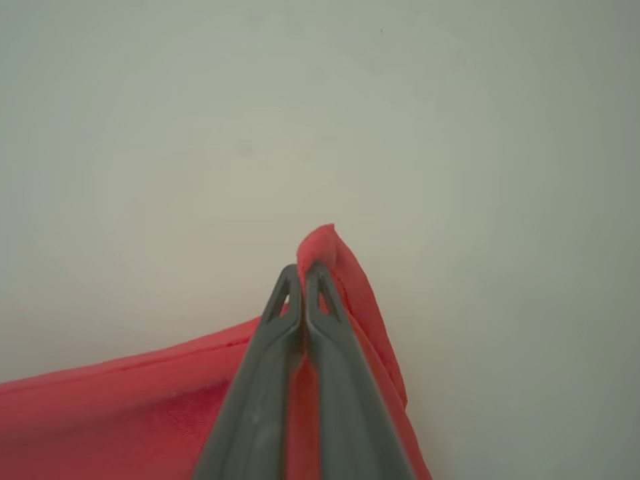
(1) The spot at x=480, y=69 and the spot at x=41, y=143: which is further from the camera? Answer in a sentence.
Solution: The spot at x=41, y=143 is further.
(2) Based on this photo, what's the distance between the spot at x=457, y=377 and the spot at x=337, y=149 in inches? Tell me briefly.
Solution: Best guess: 8 inches.
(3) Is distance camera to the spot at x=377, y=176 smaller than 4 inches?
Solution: No
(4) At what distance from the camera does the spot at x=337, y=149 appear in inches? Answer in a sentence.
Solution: The depth is 10 inches.
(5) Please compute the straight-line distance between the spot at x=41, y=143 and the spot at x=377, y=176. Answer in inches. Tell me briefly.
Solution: Approximately 12 inches.
